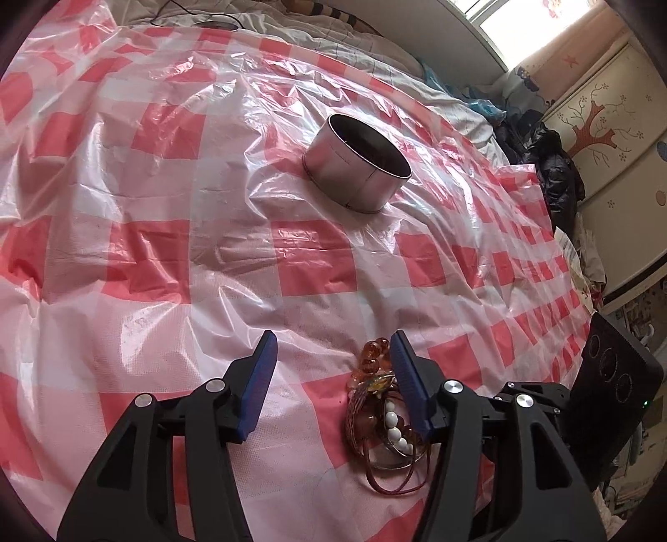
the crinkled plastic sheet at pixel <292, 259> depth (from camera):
0.165 metres
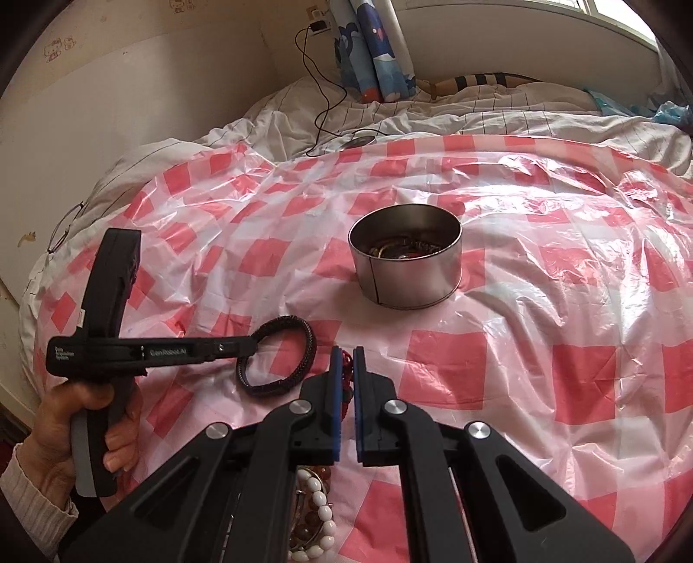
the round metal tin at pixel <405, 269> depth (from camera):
0.191 metres
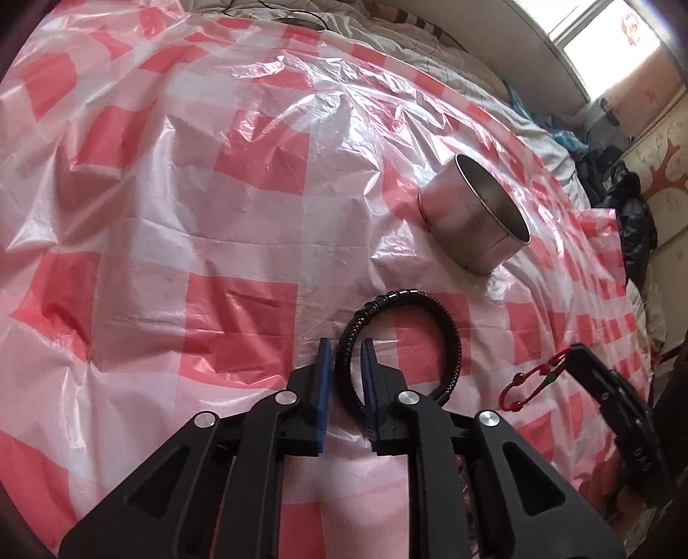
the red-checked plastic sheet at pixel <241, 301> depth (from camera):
0.121 metres
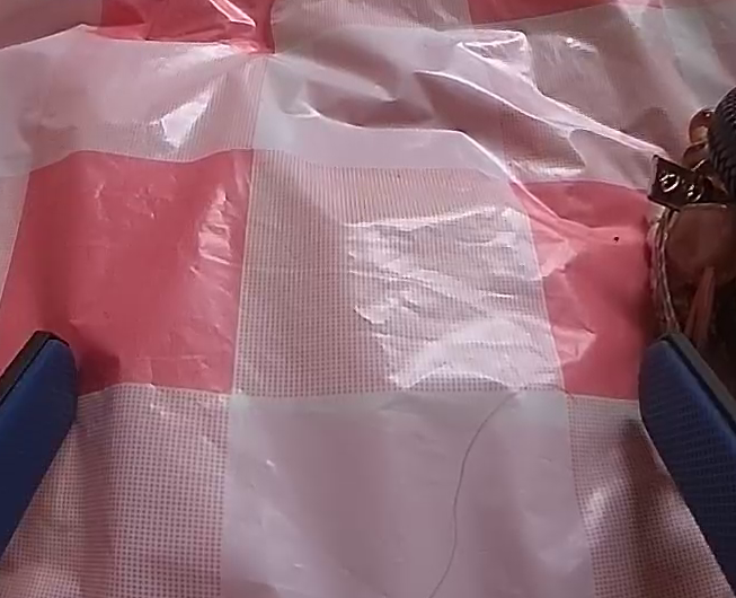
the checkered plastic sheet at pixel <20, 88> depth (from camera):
0.157 metres
